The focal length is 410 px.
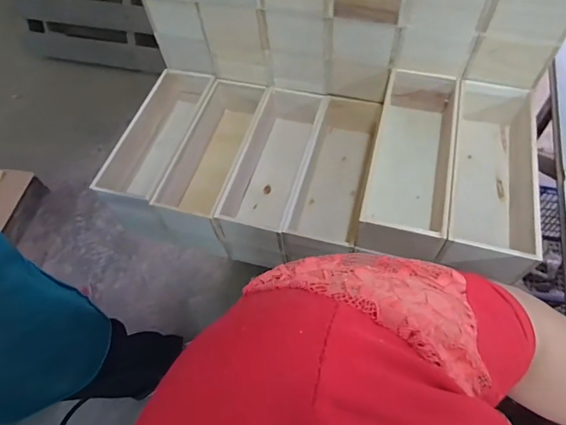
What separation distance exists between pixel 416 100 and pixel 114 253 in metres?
1.076

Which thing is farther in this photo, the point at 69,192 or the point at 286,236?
the point at 69,192

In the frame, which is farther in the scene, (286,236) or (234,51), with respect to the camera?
(234,51)

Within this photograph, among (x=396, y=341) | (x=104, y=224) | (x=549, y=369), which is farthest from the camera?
(x=104, y=224)

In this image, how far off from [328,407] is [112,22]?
7.668 ft

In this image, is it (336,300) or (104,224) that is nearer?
(336,300)

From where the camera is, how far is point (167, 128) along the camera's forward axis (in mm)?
947

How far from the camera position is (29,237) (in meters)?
1.470

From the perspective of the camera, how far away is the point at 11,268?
0.735m

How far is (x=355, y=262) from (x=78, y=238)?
1428 mm

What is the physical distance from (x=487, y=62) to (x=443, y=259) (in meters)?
0.358

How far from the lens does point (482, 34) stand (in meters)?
0.656

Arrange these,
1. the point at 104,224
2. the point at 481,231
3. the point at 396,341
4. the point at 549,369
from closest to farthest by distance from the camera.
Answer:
the point at 396,341, the point at 549,369, the point at 481,231, the point at 104,224

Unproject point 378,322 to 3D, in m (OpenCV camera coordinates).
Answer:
(0.036, 0.041, 0.151)

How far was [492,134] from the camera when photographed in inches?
30.57

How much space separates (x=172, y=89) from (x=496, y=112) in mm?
708

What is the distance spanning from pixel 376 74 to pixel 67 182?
124.3cm

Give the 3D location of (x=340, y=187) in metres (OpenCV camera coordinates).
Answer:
(0.119, -0.052, 0.841)

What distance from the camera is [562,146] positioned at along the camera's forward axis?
68.7 cm

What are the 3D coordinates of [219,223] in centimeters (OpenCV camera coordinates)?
(-11.6, 1.9, 74.8)

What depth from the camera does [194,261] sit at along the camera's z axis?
1370 mm

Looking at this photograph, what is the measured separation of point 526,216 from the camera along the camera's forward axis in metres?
0.607

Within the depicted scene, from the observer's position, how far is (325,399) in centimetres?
12.0
